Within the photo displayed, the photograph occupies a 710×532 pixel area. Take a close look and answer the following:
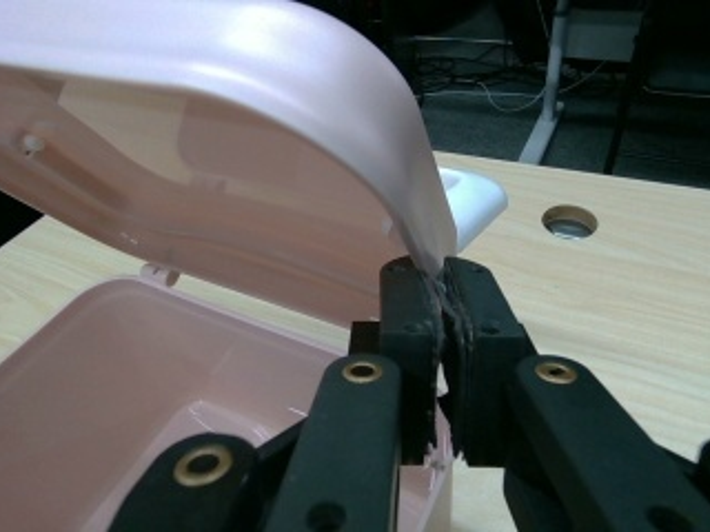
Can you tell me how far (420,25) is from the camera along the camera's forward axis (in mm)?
2169

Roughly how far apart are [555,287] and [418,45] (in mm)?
2154

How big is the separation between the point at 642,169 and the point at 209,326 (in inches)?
61.93

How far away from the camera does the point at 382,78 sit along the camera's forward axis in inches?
3.37

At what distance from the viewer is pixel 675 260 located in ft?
1.25

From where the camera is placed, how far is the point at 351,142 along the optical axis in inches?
3.11

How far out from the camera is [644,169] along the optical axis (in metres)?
1.45

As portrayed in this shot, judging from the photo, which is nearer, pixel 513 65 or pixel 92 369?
pixel 92 369

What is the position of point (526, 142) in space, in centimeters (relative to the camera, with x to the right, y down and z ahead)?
(58.1, -41.6, 158.9)

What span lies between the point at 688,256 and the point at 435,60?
2.08 metres

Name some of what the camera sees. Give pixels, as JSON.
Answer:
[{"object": "lid", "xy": [196, 142]}]

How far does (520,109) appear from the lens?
180.8 cm

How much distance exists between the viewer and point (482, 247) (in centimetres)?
42.7

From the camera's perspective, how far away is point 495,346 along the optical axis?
7.4cm

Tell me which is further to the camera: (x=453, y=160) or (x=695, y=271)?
(x=453, y=160)

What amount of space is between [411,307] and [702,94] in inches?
48.12

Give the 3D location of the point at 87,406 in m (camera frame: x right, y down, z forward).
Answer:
(-0.153, 0.081, 0.287)
